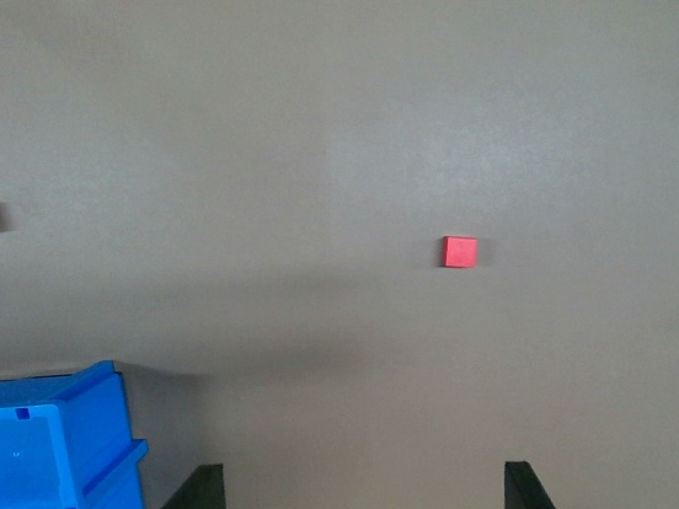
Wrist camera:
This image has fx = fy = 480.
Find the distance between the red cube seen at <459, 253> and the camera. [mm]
The red cube seen at <459, 253> sits about 582 millimetres away.
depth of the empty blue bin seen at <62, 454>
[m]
Around 0.488 metres.
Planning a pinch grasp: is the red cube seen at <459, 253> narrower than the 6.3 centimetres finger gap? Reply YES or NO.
YES.
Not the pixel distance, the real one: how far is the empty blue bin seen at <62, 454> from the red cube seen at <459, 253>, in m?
I get 0.484 metres.
